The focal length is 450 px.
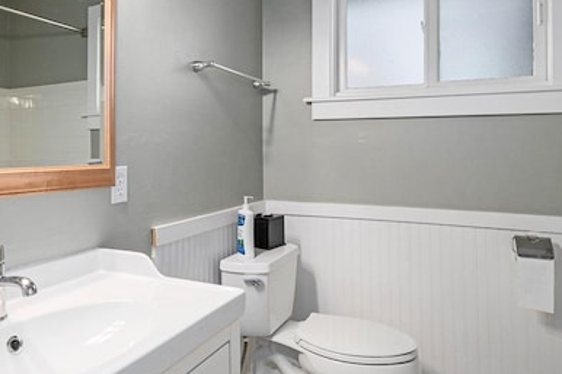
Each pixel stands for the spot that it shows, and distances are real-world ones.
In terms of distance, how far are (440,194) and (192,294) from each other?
1432 millimetres

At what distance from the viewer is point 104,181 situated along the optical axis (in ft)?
4.22

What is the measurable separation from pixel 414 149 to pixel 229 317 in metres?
1.43

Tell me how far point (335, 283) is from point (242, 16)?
1371 millimetres

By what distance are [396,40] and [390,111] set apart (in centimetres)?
38

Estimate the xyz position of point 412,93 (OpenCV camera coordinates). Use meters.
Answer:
(0.59, -0.43, 2.15)

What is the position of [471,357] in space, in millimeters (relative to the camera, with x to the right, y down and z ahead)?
(784, 712, 2101)

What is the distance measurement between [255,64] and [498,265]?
4.65ft

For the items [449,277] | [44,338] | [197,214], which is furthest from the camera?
[449,277]

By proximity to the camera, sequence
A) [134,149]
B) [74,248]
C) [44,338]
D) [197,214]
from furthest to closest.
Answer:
[197,214] > [134,149] > [74,248] > [44,338]

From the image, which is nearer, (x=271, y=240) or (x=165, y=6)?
(x=165, y=6)

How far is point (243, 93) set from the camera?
216 centimetres

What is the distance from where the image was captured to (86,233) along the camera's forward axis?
1.24 meters

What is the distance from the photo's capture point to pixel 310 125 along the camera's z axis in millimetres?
2307

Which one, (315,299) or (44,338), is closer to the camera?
(44,338)

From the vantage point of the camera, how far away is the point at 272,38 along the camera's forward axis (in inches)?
92.6

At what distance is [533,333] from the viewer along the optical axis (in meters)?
2.02

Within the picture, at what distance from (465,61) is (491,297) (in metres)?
1.03

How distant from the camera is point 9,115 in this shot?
3.23 ft

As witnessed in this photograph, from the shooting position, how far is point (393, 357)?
1714 millimetres

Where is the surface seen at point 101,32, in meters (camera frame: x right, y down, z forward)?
(-0.53, -0.46, 1.24)

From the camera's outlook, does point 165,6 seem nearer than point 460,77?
Yes

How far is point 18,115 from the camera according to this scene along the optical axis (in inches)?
39.6
